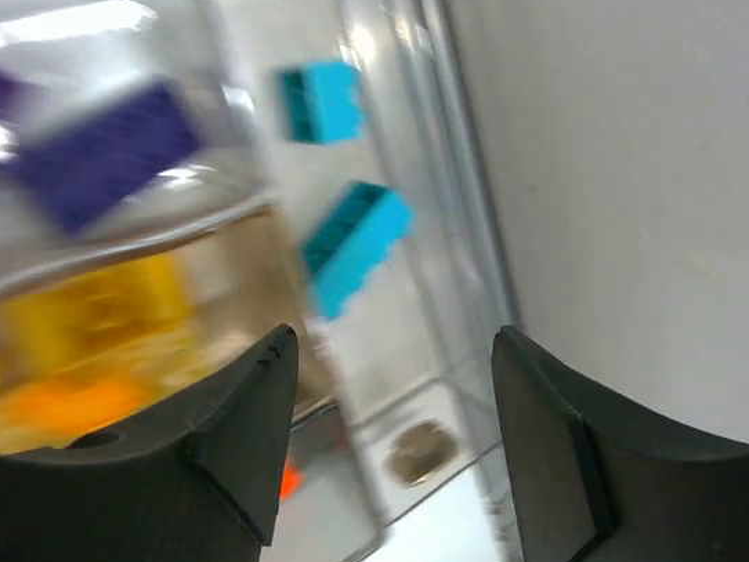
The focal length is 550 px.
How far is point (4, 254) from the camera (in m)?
0.172
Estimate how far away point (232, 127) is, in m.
0.226
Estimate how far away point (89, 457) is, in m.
0.060
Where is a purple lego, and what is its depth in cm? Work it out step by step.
Location: (105, 159)
Endpoints: (38, 198), (176, 104)
Size in pixels = sqrt((176 - 38)**2 + (198 - 104)**2) = 167 px
Actual size ~ 5.6 cm
Distance = focal length * actual size / size in pixels = 550 * 5.6 / 167 = 18.4 cm
